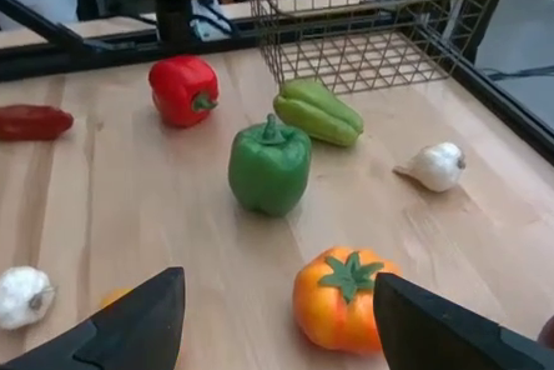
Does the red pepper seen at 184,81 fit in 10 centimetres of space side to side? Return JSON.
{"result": true}
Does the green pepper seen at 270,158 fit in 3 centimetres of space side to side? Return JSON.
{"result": false}
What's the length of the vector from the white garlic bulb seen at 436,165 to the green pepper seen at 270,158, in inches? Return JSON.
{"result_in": 6.7}
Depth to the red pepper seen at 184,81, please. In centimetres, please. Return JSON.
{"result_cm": 45.8}
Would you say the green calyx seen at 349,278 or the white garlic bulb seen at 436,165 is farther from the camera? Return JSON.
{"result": "white garlic bulb"}
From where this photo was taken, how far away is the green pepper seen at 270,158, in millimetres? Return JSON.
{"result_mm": 341}
